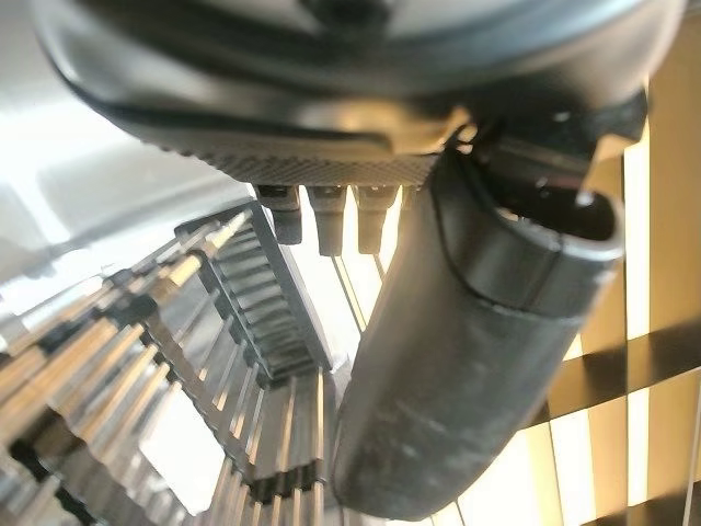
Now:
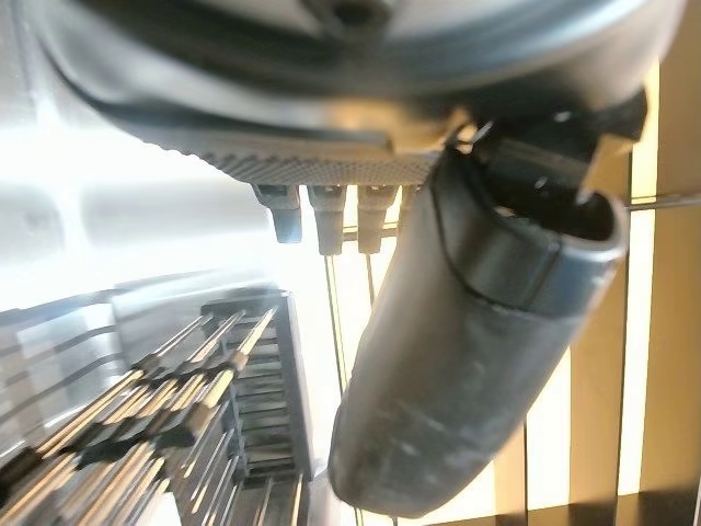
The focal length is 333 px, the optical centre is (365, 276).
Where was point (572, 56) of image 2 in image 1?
on the gripper
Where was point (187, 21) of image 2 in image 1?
on the gripper
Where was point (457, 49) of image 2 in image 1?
on the gripper
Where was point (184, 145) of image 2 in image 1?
on the gripper
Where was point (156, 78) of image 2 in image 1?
on the gripper
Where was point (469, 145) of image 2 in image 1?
on the gripper
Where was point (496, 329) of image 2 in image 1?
on the gripper
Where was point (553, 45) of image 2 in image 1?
on the gripper
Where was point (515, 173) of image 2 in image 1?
on the gripper
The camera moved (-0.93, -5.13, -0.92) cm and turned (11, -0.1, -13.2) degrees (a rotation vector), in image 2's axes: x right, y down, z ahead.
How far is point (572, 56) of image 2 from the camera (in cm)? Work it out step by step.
Same point in image 1: it moves with the camera, so can't triangulate
Estimated depth ≈ 4.4 cm
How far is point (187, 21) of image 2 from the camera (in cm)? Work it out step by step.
Same point in image 1: it moves with the camera, so can't triangulate
Estimated depth ≈ 4.0 cm
